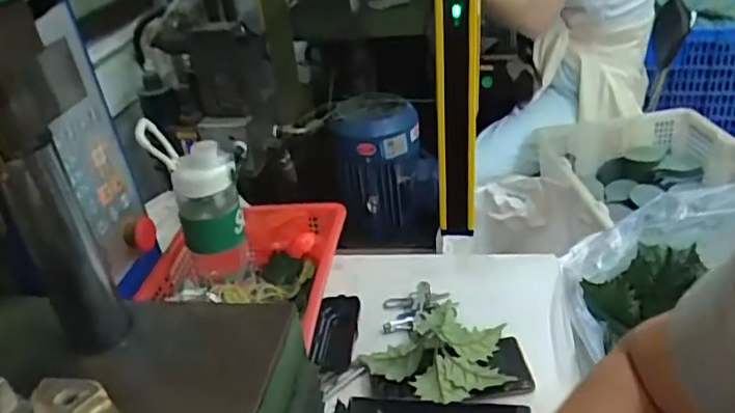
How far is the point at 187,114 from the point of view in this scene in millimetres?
1242

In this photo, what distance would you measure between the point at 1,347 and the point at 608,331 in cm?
61.5

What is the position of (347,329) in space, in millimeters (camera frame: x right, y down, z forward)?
(-25, 152, 752)

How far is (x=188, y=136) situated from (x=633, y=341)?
1.06 m

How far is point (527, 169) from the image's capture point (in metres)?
1.30

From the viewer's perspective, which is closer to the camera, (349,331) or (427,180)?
(349,331)

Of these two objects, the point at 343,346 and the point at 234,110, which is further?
the point at 234,110

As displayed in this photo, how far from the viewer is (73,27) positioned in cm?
63.2

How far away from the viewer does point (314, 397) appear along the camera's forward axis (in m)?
0.54

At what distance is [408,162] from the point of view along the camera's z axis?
137.9 cm

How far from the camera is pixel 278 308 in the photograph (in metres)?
0.53

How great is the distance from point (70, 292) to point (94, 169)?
217mm

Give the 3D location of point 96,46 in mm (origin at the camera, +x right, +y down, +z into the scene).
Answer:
(-736, -435, 1652)

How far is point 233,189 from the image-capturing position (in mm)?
754

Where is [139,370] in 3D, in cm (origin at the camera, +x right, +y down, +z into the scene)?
(-18.8, 13.6, 50.4)

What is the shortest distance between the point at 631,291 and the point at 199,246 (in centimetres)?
52.4

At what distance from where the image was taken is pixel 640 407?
353 millimetres

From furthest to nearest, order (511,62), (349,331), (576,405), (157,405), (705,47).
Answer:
(705,47) > (511,62) > (349,331) > (157,405) > (576,405)

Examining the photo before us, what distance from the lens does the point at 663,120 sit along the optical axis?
127.8 centimetres

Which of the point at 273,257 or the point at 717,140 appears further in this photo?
the point at 717,140

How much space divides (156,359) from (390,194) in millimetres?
899

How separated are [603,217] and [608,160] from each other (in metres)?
0.35

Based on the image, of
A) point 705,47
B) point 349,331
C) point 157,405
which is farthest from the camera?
point 705,47
